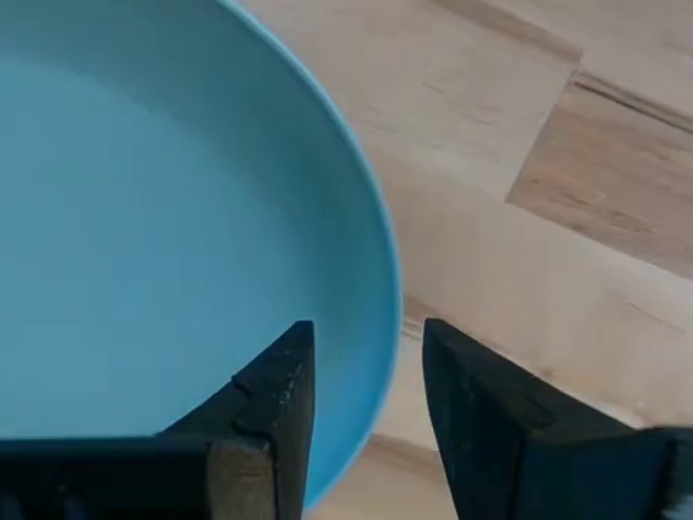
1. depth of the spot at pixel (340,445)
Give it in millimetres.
153 millimetres
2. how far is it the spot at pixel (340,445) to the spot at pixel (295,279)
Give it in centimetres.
5.8 centimetres
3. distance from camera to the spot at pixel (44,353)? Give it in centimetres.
14.3 centimetres
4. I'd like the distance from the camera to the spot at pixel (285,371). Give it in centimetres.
7.6 centimetres
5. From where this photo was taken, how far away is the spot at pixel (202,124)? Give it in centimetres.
12.4 centimetres
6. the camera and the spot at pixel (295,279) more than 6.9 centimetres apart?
Yes
